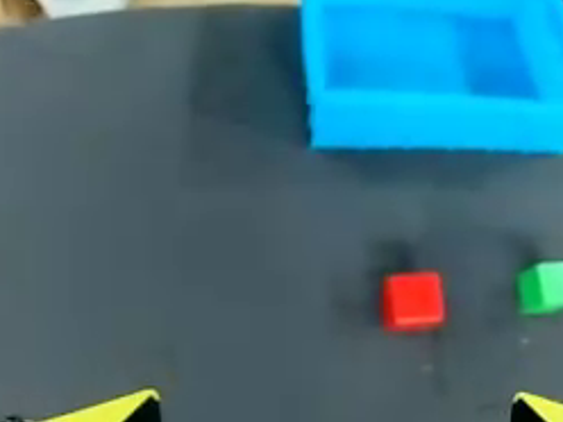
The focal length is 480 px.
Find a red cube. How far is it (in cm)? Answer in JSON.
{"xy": [414, 305], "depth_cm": 28.6}
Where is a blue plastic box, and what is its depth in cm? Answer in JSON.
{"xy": [439, 48], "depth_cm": 40.0}
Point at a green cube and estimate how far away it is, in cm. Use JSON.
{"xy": [550, 282], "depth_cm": 30.4}
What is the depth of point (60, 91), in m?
0.329
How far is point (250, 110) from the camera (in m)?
0.351
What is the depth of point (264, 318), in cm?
29.6
